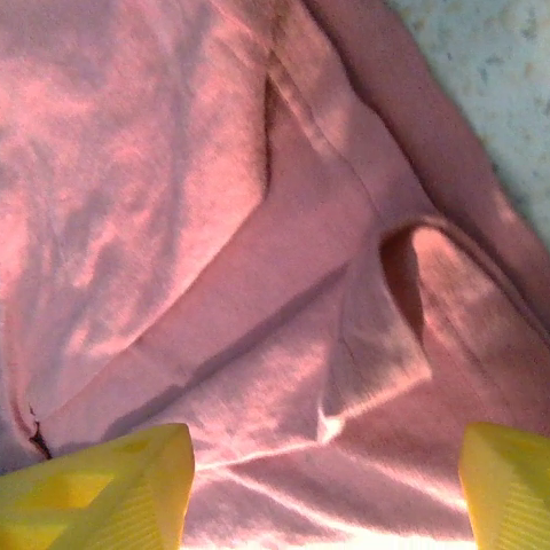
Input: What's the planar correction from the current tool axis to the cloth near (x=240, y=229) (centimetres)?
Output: 2.7 cm left, then 2.3 cm up
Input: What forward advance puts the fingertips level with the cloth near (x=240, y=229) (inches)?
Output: ~2.7 in
